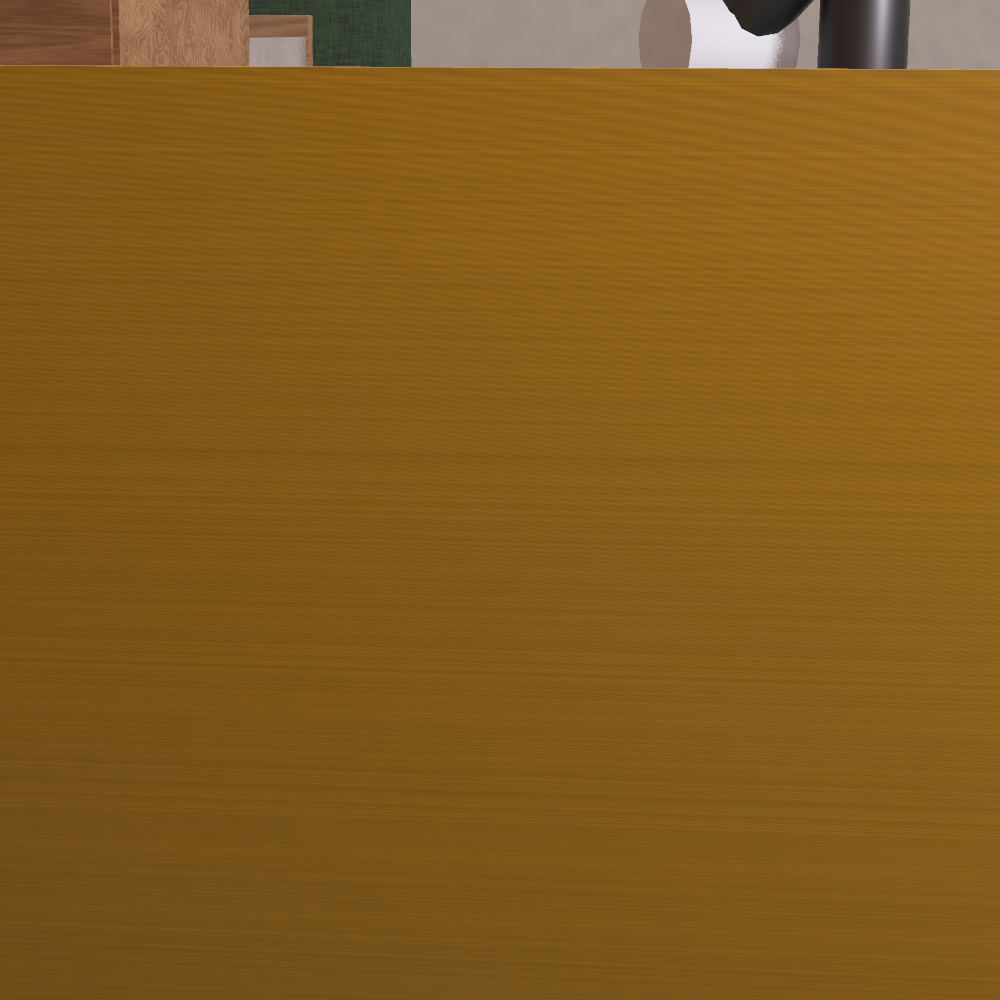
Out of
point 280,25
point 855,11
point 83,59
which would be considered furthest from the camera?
point 280,25

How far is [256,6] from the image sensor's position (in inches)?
118.70

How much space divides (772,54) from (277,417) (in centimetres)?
79.8

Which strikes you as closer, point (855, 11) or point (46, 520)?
point (46, 520)

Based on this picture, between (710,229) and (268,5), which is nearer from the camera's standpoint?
(710,229)

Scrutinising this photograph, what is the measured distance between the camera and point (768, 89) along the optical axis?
1350 millimetres

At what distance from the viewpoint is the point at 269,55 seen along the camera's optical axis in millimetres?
2152

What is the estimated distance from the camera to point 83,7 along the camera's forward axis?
1.810 metres

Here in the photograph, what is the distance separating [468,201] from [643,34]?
75.9 centimetres

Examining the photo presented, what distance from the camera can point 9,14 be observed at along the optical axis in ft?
5.995

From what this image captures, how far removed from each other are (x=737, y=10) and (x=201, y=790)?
89.3 cm

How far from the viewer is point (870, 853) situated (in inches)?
56.23

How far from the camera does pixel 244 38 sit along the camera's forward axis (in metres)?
2.047

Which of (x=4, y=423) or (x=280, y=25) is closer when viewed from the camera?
(x=4, y=423)

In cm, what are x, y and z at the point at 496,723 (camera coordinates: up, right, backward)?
(-13.2, -0.2, -143.6)

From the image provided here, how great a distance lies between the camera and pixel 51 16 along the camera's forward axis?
5.966 ft

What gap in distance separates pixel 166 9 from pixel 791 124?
2.308 feet

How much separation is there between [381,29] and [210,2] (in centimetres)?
105.1

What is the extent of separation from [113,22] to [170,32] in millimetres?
95

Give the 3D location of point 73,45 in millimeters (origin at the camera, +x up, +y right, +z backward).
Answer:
(339, -318, -1818)

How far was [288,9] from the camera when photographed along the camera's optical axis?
3012 millimetres

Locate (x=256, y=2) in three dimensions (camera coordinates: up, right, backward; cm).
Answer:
(61.5, -30.1, -301.4)

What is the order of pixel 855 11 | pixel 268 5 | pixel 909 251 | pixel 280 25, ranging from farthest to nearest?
pixel 268 5
pixel 280 25
pixel 855 11
pixel 909 251
